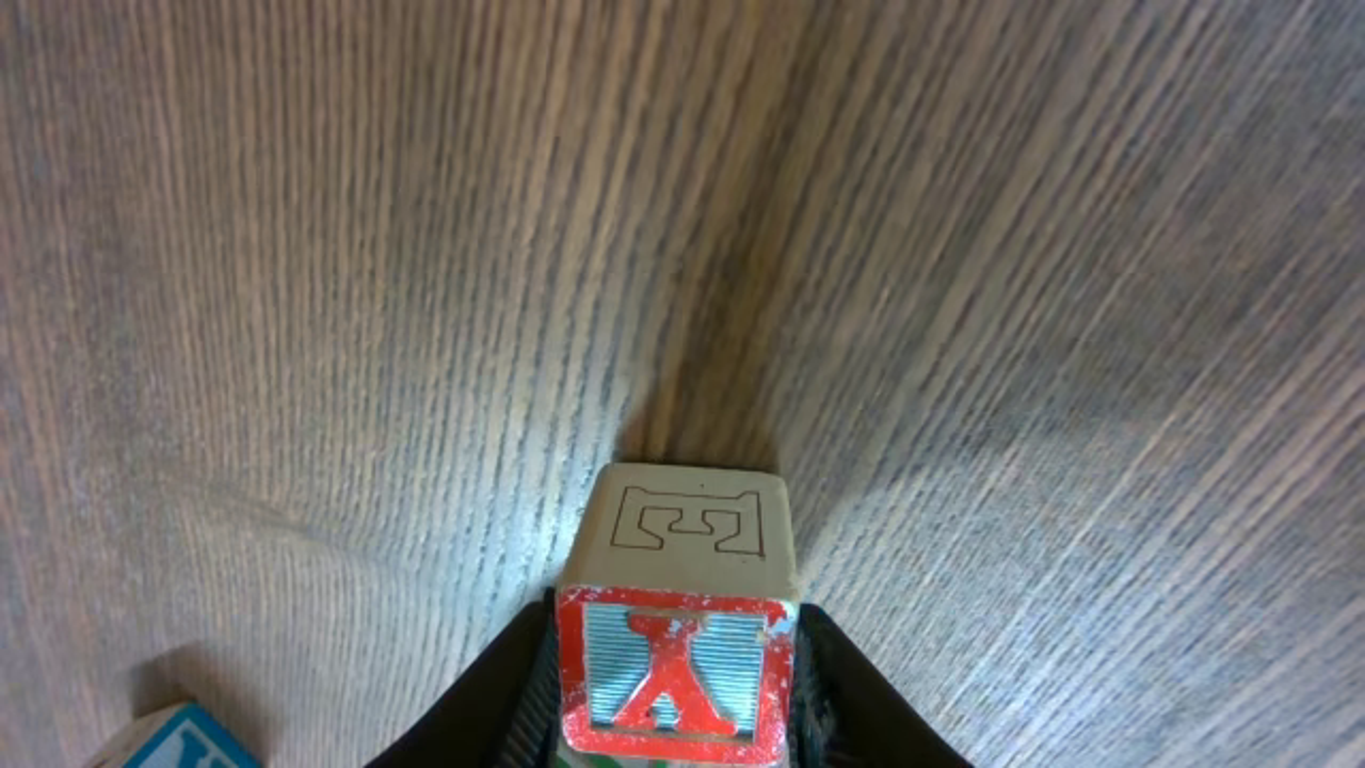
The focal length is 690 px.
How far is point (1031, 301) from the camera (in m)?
0.092
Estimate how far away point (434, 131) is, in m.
0.099
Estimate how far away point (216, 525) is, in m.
0.146
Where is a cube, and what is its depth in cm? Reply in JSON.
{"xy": [679, 600], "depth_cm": 8.4}
